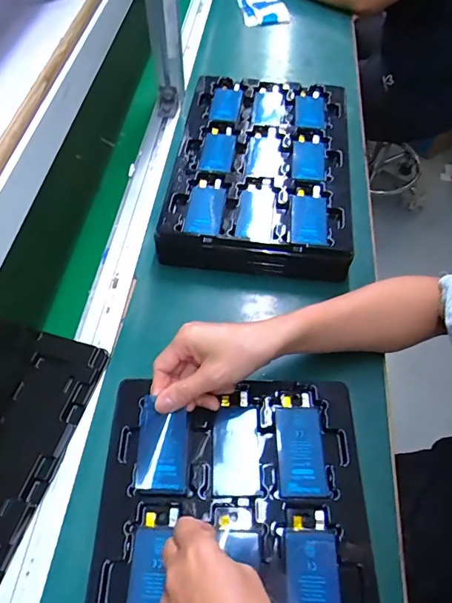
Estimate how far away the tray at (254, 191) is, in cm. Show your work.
Edges: (250, 78), (250, 274)
Actual span ≈ 27.5 cm
Span in pixels = 274 − 78 = 196 px
Focal length ≈ 440 px
Depth = focal length × actual span ÷ span in pixels = 440 × 27.5 ÷ 196 = 61.7 cm
